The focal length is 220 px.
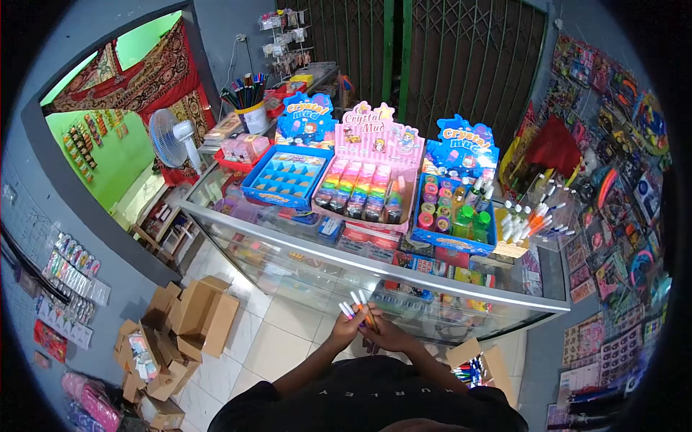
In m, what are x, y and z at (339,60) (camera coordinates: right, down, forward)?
(0.005, -1.741, 1.968)

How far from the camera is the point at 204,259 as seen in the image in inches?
67.43

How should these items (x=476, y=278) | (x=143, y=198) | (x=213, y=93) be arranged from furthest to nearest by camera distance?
(x=213, y=93) → (x=143, y=198) → (x=476, y=278)

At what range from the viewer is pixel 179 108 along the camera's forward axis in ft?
3.975

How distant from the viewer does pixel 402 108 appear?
216.2cm

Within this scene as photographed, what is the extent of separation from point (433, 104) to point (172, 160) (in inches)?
96.75

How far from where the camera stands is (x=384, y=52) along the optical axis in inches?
69.61

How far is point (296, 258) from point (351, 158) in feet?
1.320

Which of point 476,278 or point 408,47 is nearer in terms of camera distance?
point 476,278

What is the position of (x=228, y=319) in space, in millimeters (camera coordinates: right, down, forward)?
(-702, 631, 1179)

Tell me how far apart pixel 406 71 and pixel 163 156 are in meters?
2.247

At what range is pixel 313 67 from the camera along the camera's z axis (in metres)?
1.560

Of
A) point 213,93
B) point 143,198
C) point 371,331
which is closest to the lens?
point 371,331

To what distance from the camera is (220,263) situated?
1.737 m

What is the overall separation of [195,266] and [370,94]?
253.2cm

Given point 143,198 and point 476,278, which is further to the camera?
point 143,198

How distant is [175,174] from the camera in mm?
1452

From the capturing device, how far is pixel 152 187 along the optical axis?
1.392 metres

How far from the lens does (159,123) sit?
0.914 metres

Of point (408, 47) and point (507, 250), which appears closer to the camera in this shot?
point (507, 250)

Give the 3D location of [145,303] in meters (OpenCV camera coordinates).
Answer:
(-1.537, 0.664, 1.163)

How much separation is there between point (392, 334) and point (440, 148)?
531mm

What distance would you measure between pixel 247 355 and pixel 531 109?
10.868 feet
